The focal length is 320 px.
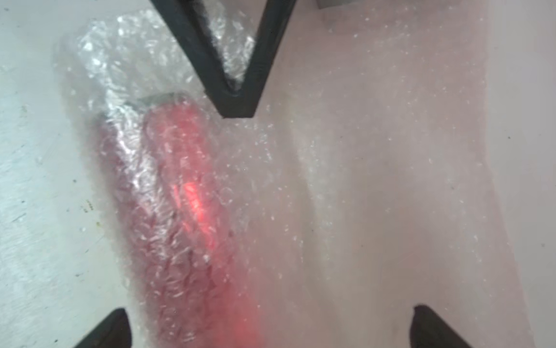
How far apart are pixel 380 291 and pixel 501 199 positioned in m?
0.141

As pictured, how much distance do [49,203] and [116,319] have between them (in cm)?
11.9

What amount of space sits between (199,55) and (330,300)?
0.177 m

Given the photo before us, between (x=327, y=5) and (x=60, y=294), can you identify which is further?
(x=327, y=5)

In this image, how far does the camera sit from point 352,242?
23.9 centimetres

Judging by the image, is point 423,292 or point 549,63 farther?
point 549,63

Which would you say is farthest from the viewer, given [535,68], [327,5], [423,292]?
[535,68]

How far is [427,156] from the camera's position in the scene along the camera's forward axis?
26.0 centimetres

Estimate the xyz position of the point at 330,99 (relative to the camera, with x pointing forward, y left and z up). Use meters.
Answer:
(0.231, -0.037, 0.051)

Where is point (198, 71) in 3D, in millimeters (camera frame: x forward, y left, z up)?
(133, 33, 41)

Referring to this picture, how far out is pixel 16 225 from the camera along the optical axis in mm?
173

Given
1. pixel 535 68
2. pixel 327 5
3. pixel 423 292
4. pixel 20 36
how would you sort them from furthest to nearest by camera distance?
pixel 535 68
pixel 423 292
pixel 327 5
pixel 20 36

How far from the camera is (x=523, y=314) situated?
29.8cm

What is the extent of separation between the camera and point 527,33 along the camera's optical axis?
30.0cm

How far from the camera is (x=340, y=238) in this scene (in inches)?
9.26

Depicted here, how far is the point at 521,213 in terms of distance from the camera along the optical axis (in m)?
0.297

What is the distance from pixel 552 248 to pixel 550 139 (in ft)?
0.314

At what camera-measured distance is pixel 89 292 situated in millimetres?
185

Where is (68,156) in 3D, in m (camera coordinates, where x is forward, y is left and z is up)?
(0.179, 0.116, 0.010)

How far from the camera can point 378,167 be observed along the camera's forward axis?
24.5 centimetres

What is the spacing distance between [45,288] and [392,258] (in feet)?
0.724

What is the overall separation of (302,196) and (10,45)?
7.35 inches
